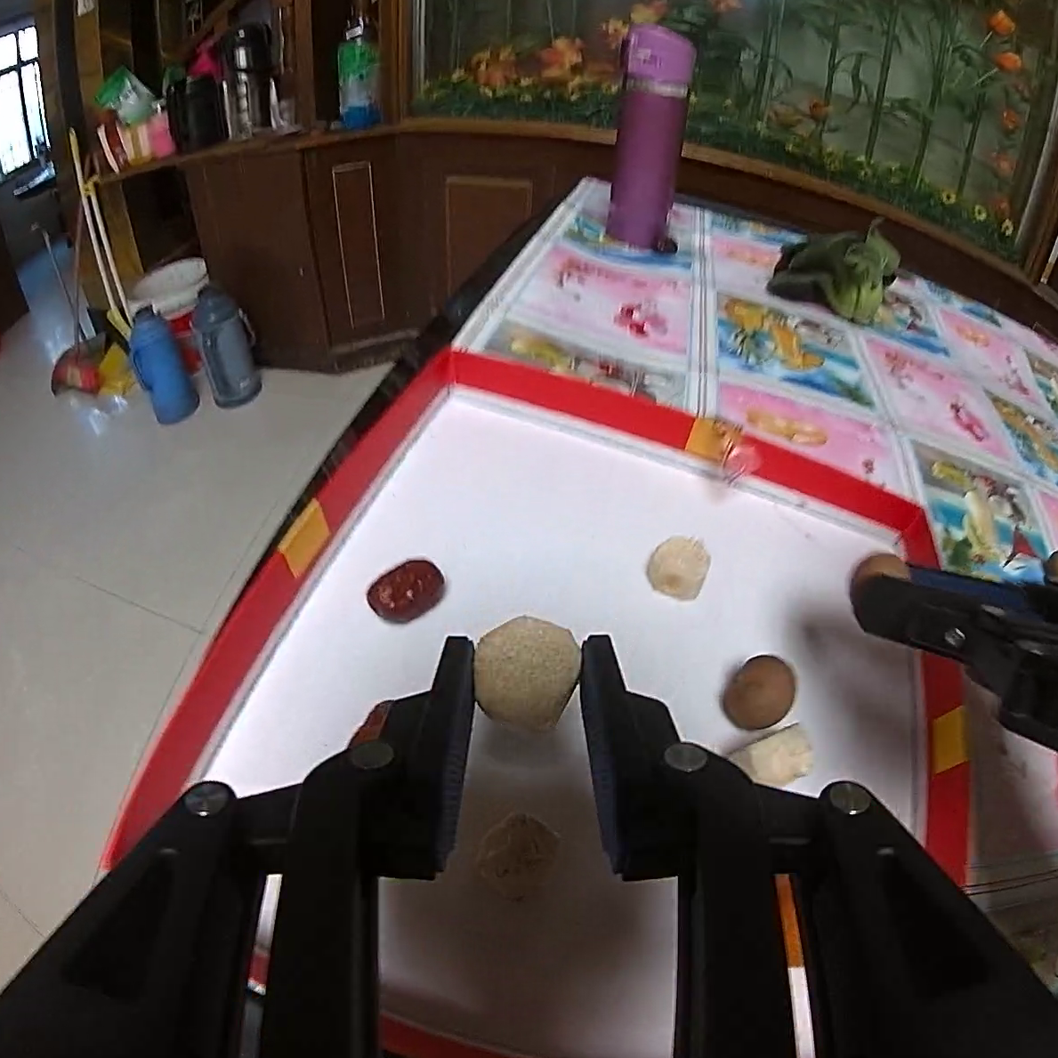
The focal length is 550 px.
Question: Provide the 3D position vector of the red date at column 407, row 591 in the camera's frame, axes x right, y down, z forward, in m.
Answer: (-0.039, 0.025, 0.181)

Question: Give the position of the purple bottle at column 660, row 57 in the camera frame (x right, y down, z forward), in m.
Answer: (0.114, -0.381, 0.323)

